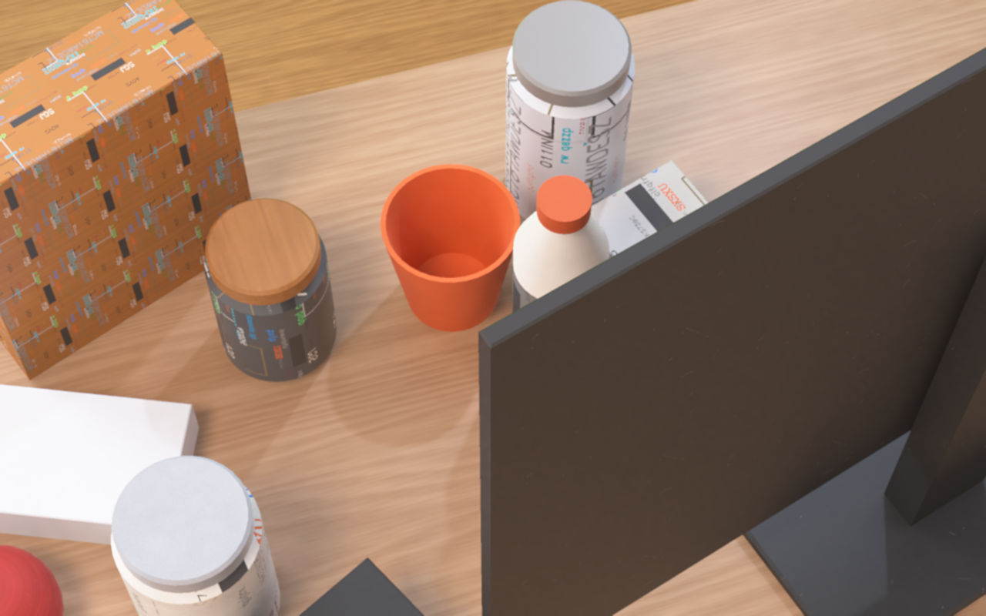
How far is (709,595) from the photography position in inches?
44.01

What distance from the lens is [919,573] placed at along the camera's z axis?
111.4cm

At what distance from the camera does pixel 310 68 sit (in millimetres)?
2140

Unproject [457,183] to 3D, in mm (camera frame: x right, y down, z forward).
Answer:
(-22, -75, 1176)

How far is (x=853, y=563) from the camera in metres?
1.117

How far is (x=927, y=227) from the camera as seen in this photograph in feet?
2.730

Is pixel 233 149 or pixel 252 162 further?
pixel 252 162

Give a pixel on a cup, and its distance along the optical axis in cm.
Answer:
(451, 242), 121.9 cm

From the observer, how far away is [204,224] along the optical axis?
118.5 centimetres

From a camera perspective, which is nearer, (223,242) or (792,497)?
(792,497)

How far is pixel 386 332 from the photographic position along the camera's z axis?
120.3 centimetres

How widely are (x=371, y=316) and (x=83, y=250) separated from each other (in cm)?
18.7

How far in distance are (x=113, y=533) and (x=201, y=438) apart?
0.172 m

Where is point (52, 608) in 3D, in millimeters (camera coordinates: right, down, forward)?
(-242, 165, 1065)

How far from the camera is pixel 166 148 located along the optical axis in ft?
3.612

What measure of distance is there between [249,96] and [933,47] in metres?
0.987

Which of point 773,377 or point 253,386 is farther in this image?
point 253,386

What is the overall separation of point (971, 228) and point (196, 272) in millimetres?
535
